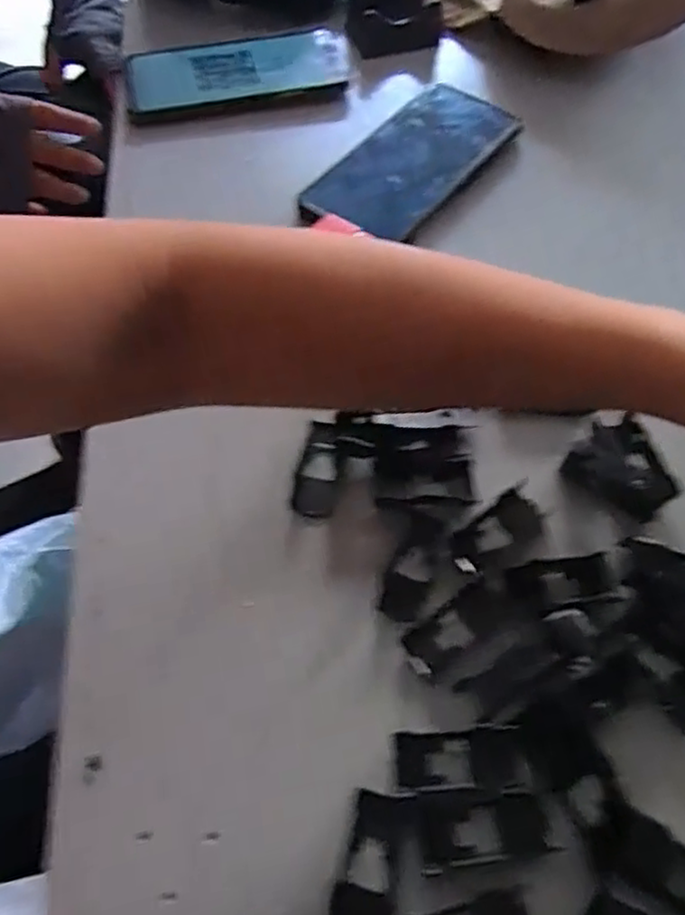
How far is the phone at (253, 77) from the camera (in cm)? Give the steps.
Edges: (125, 92), (351, 59)
True size across the view ≈ 17.7 cm
Size in the image = √((351 − 125)² + (92 − 59)²) = 228 px
Focal length ≈ 710 px
Depth = focal length × true size ÷ size in the image = 710 × 17.7 ÷ 228 = 55.1 cm
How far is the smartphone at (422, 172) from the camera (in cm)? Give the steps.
Edges: (304, 224), (458, 89)
True size across the view ≈ 14.1 cm
Size in the image = √((458 − 304)² + (224 − 89)²) = 205 px
Depth = focal length × true size ÷ size in the image = 710 × 14.1 ÷ 205 = 48.8 cm
